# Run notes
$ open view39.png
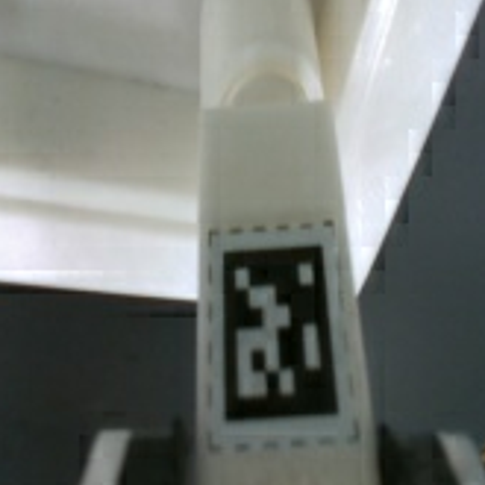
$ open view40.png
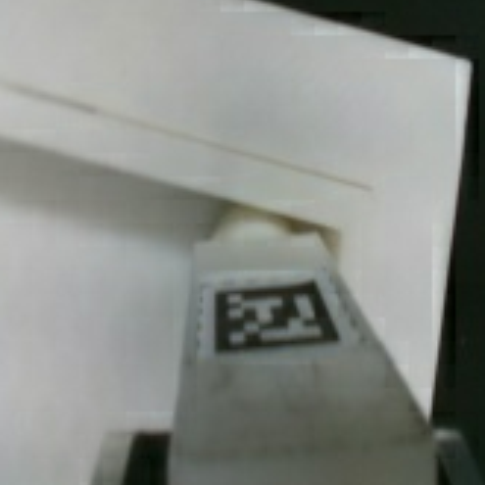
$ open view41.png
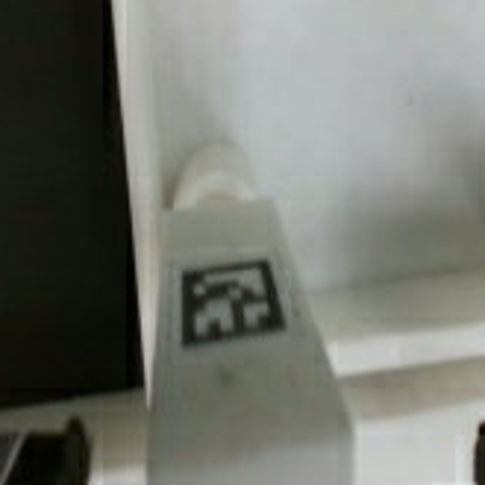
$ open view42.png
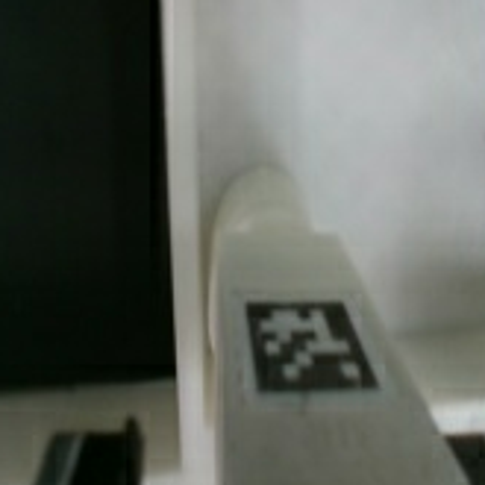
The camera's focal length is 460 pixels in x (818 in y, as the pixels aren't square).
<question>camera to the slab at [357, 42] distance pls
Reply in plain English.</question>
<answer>That's 5.5in.</answer>
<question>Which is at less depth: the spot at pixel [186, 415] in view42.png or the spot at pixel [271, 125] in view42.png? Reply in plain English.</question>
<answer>The spot at pixel [186, 415] in view42.png.</answer>
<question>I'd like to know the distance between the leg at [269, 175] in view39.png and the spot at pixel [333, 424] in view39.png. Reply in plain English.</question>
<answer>Best guess: 1.1in.</answer>
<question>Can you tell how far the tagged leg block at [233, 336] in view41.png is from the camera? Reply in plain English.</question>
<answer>3.5in from the camera.</answer>
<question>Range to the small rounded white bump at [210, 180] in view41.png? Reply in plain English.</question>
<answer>About 5.7in from the camera.</answer>
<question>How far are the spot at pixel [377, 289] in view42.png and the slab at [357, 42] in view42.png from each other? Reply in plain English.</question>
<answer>roughly 1.8in</answer>
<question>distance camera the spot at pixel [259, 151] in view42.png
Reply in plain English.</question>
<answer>Close to 5.7in.</answer>
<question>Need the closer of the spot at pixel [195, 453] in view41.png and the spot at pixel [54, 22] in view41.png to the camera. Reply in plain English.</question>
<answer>The closer one is the spot at pixel [195, 453] in view41.png.</answer>
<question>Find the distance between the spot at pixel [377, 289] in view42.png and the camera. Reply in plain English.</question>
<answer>It's 6.1in away.</answer>
